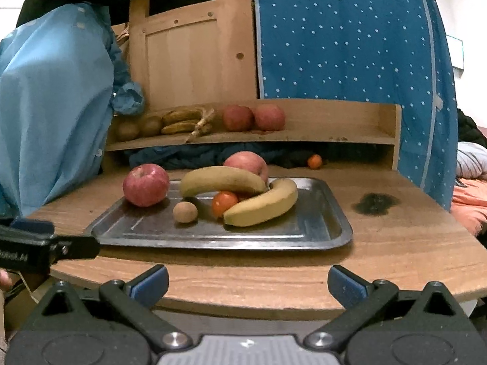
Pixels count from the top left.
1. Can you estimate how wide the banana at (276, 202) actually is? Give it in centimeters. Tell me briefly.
2.9 centimetres or so.
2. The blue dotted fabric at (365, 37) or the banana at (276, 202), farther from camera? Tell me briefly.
It's the blue dotted fabric.
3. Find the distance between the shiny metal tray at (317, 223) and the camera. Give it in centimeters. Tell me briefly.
27.0 centimetres, roughly.
